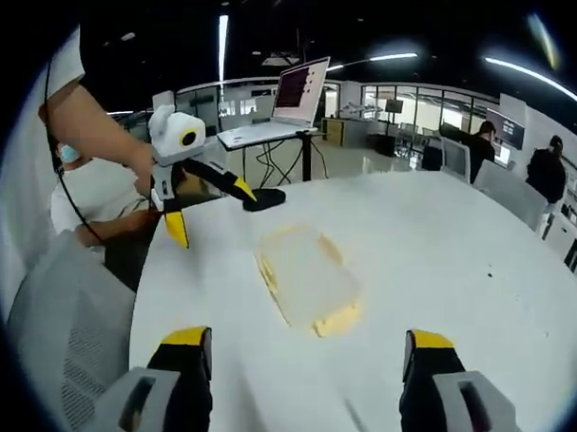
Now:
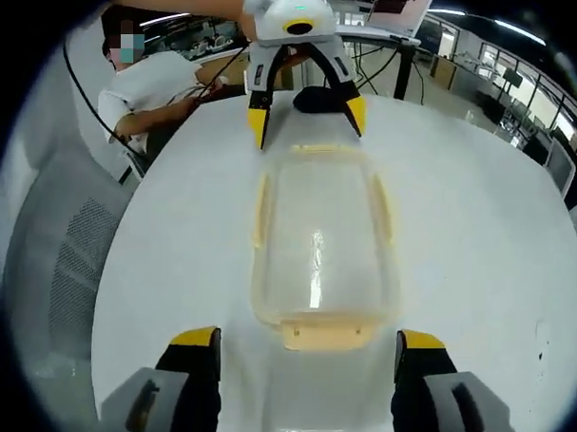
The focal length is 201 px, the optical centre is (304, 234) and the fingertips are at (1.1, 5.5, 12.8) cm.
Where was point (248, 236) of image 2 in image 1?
[264, 292]
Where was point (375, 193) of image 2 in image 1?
[324, 245]
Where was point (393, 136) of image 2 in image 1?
[318, 209]
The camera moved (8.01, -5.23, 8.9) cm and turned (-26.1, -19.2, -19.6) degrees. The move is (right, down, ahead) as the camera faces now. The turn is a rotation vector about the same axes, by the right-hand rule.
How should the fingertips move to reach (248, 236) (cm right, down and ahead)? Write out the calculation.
In image 1: (264, 292)
Lens distortion: small
Corrected for the turn = (264, 292) rotated by (26.1, 19.2, 19.6) degrees = (331, 195)
Parallax in x = 331 - 248 = 83 px
Pixels from centre = 331 - 304 = 27 px
Depth = (focal length * move right - pixels from centre * move ahead) / parallax = (201 * 8.01 - 27 * 8.9) / 83 = (1610.01 - 240.3) / 83 = 1369.71 / 83 = 16.5 cm
Right of the camera = (x - centre x) * depth / focal length = (248 - 304) * 16.5 / 201 = -4.6 cm
Down from the camera = (y - centre y) * depth / focal length = (236 - 234) * 16.5 / 201 = 0.2 cm
From the fingertips = (right, down, depth) - fingertips = (-4.6, 0.2, 16.5) - (1.1, 5.5, 12.8) = (-5.7, -5.3, 3.7) cm
Between the fingers? no
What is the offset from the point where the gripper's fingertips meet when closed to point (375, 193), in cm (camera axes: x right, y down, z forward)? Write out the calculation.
In image 1: (324, 245)
Lens distortion: too large to triangulate
Estimated depth: about 19.1 cm
Right of the camera: about 7.1 cm
Down from the camera: about -4.2 cm
From the fingertips = (right, down, depth) - fingertips = (7.1, -4.2, 19.1) - (1.1, 5.5, 12.8) = (6.0, -9.7, 6.3) cm
Between the fingers? no
